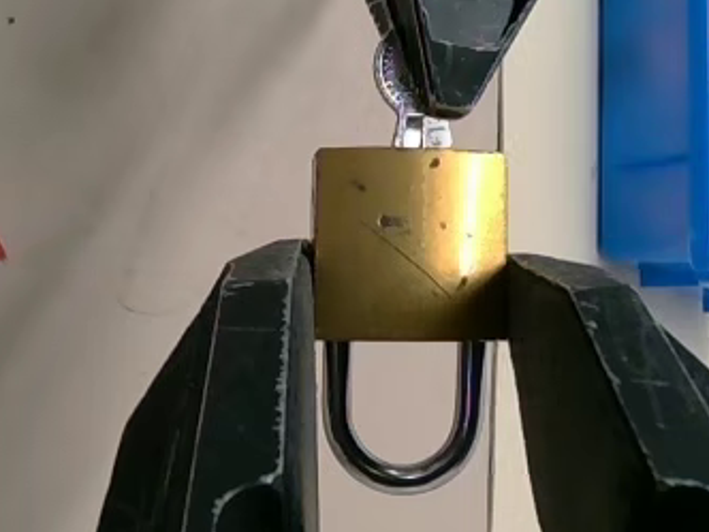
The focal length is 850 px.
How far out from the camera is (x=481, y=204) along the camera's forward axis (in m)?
0.10

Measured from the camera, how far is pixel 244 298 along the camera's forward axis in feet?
0.28

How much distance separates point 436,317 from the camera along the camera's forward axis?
10.3cm

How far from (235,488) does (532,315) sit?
0.148 feet

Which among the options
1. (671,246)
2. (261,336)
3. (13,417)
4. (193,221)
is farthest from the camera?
(671,246)

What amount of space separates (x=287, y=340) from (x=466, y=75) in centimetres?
4.3

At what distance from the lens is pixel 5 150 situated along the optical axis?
0.526ft

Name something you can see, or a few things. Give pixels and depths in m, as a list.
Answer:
- brass padlock [411, 244]: 0.103 m
- key [389, 69]: 0.109 m

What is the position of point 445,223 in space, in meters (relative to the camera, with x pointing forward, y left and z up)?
(0.103, -0.011, 0.005)

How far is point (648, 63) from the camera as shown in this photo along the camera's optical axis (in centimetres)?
41.5

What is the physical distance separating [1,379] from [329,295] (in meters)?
0.08

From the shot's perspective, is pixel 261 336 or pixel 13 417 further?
pixel 13 417

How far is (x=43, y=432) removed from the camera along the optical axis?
0.16m

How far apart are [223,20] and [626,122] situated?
267mm

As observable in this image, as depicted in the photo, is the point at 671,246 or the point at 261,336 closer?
the point at 261,336

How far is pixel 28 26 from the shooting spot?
16.6 centimetres

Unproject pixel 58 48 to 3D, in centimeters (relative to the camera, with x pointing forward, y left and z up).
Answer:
(17.2, 6.1, 4.5)

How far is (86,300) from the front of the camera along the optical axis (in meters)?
0.17
